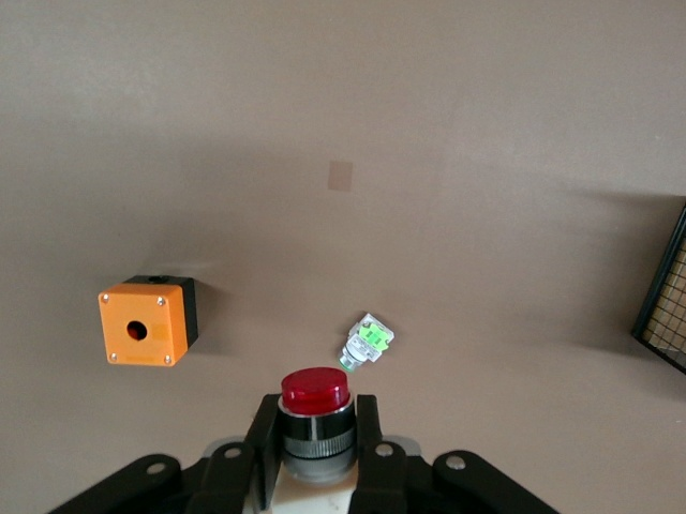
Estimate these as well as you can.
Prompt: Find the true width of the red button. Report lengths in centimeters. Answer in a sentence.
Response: That'd be about 2.2 centimetres.

